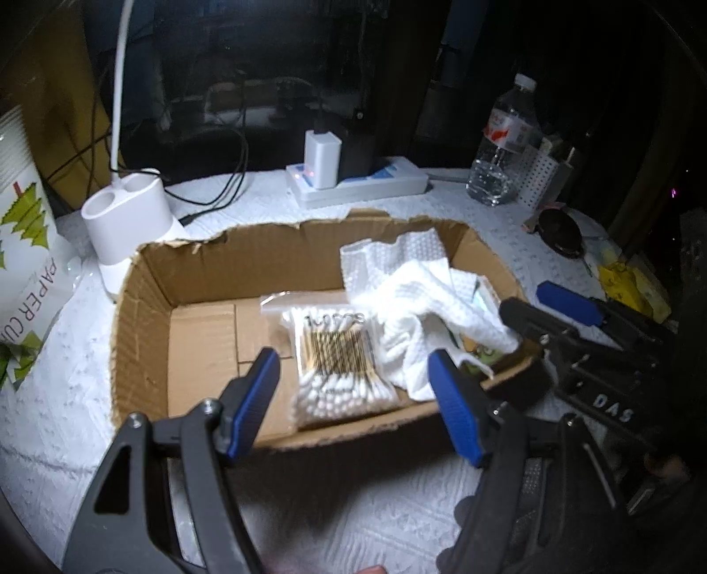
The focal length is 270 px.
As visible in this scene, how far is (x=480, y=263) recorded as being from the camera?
0.21 m

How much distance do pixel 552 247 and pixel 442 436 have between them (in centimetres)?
35.5

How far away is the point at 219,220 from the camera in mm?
273

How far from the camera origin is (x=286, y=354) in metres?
0.19

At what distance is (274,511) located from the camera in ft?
0.38

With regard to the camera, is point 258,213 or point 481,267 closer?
point 481,267

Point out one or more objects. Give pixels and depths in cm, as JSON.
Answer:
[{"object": "crumpled white towel", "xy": [423, 310], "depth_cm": 16.9}, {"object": "cardboard box", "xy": [145, 310], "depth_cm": 14.2}]

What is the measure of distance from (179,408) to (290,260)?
134 mm

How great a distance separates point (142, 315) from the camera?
0.449 feet

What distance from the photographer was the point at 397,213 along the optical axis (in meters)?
0.33

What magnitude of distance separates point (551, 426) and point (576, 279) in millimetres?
381

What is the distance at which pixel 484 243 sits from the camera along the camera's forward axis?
20.6 centimetres

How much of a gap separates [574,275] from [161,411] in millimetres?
517

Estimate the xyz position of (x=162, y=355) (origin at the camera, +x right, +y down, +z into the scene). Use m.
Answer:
(-0.136, 0.051, 0.155)

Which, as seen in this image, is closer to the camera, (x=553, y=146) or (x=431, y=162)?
(x=553, y=146)

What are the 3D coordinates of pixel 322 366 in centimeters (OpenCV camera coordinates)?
(-1.6, 4.7, 14.9)

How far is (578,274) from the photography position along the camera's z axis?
0.32m
